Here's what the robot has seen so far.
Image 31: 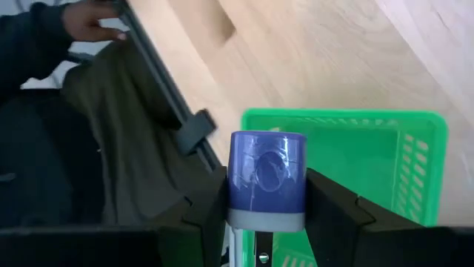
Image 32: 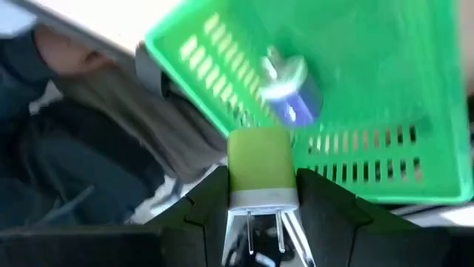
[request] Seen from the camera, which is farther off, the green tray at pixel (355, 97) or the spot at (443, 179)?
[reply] green tray at pixel (355, 97)
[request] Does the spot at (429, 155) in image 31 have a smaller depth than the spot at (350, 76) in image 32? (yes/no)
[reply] yes
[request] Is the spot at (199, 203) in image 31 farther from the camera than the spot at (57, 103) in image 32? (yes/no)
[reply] no
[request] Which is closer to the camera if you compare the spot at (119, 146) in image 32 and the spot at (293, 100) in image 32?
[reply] spot at (293, 100) in image 32
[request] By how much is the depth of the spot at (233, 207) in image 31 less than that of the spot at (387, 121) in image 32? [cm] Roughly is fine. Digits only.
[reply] 7
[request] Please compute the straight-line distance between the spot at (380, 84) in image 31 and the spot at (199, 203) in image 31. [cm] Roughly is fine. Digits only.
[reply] 16
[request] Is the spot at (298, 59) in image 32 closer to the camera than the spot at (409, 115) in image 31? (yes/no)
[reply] no
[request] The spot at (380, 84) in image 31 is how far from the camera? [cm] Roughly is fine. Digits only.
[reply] 17
